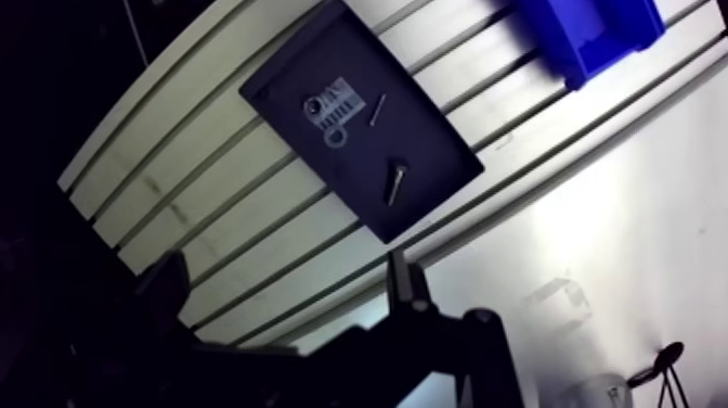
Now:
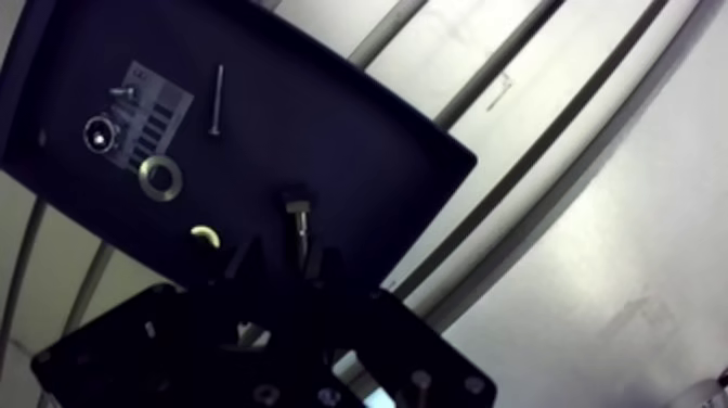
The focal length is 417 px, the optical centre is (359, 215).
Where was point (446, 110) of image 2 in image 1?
[477, 144]
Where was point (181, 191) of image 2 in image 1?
[344, 145]
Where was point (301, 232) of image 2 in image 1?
[396, 181]
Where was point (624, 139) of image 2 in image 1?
[566, 181]
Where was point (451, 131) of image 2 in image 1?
[477, 154]
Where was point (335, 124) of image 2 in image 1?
[426, 136]
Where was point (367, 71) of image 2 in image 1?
[446, 116]
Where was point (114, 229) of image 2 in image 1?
[306, 153]
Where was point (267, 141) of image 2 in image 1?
[393, 135]
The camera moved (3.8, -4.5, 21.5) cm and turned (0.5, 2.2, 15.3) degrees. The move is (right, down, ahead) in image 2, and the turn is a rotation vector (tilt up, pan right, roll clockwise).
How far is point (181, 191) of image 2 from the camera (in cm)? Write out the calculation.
In image 1: (344, 145)
Lens distortion: too large to triangulate
Estimated depth ≈ 18.9 cm
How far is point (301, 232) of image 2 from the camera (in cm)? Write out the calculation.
In image 1: (396, 181)
Lens distortion: small
Corrected for the turn = (396, 181) rotated by (-0.5, -2.2, -15.3) degrees = (370, 178)
Shift in x = 370 - 301 = 69 px
Pixels from centre = 370 - 359 = 11 px
Depth = (focal length · move right - pixels from centre · move ahead) / shift = (417 · 3.8 - 11 · 21.5) / 69 = (1584.6 - 236.5) / 69 = 1348.1 / 69 = 19.5 cm
